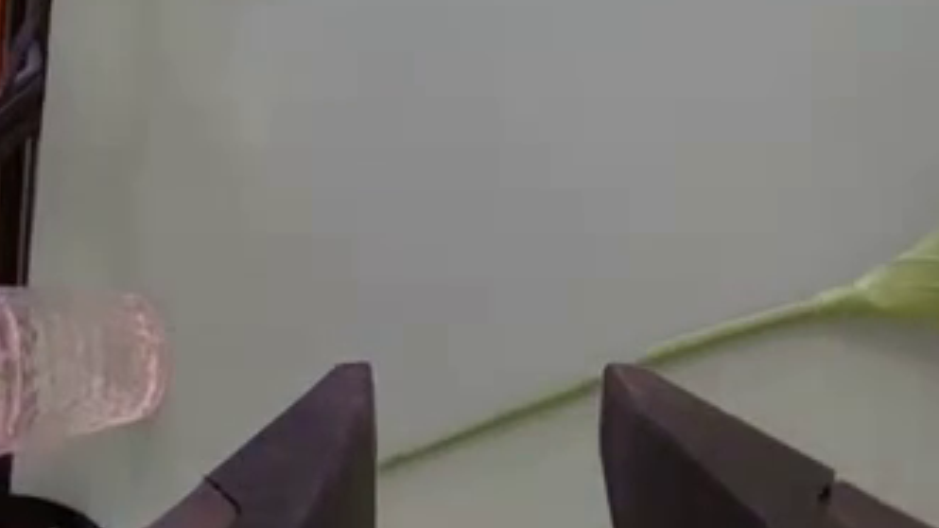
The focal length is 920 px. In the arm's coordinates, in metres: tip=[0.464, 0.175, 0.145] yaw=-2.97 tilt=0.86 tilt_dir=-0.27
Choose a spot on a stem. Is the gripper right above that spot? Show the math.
Stem: at (741, 325)
Spot straight below the gripper: (925, 311)
Offset right in the image ≈ -0.045 m
Offset up in the image ≈ -0.007 m
Image right, in the arm's axes = (cos(yaw), sin(yaw)) = (cos(-2.97), sin(-2.97)) = (-0.985, -0.171)
Image up, in the arm's axes = (-sin(yaw), cos(yaw)) = (0.171, -0.985)
Move = offset right × image right + offset up × image up = -0.045 × (-0.985, -0.171) + (-0.007) × (0.171, -0.985) = (0.043, 0.015) m
Goal = tip + move = (0.464, 0.175) + (0.043, 0.015) = (0.507, 0.190) m
Length of the move = √(0.043² + 0.015²) = 0.046 m
Lined up (within 0.02 m)? 0.046 ≥ 0.02, so no
